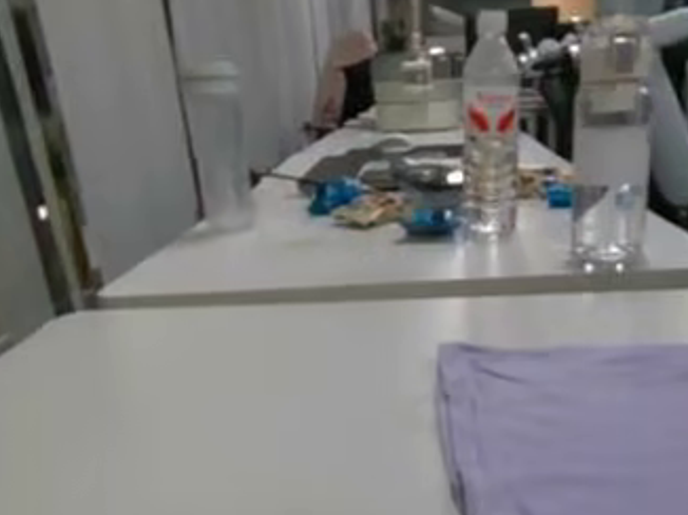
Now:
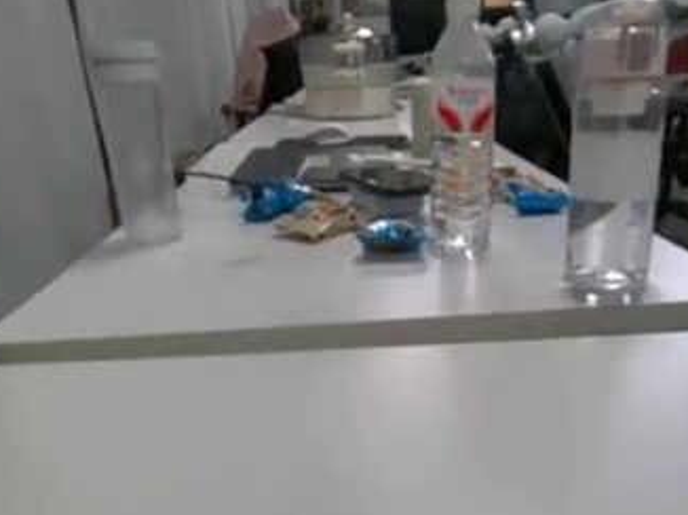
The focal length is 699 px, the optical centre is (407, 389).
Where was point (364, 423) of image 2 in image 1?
[381, 347]
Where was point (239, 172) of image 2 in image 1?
[308, 174]
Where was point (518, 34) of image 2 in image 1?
[576, 48]
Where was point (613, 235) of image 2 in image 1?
[608, 214]
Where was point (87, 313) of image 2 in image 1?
[177, 279]
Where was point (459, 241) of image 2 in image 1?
[489, 227]
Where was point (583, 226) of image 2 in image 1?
[585, 208]
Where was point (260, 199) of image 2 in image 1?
[323, 195]
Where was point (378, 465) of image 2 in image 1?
[386, 371]
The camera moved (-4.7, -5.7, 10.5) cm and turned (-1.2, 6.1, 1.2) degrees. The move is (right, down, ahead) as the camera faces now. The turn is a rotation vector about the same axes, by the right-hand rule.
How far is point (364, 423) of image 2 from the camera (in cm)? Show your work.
Same point in image 1: (381, 347)
Lens distortion: small
With the camera's turn undone = (381, 347) rotated by (1.2, -6.1, -1.2) degrees = (305, 333)
Parallax in y = 333 - 423 = -90 px
Pixels from centre = 333 - 389 = -56 px
Depth = (focal length × move down - pixels from centre × move ahead) / parallax = (699 × (-5.7) - (-56) × 10.5) / (-90) = (-3984.3 - (-588)) / (-90) = -3396.3 / (-90) = 37.7 cm
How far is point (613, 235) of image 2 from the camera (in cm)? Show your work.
Same point in image 1: (608, 214)
Lens distortion: small
With the camera's turn undone = (608, 214) rotated by (1.2, -6.1, -1.2) degrees = (527, 199)
Parallax in x = 527 - 613 = -86 px
Pixels from centre = 527 - 407 = 120 px
Depth = (focal length × move right - pixels from centre × move ahead) / parallax = (699 × (-4.7) - 120 × 10.5) / (-86) = (-3285.3 - 1260) / (-86) = -4545.3 / (-86) = 52.9 cm
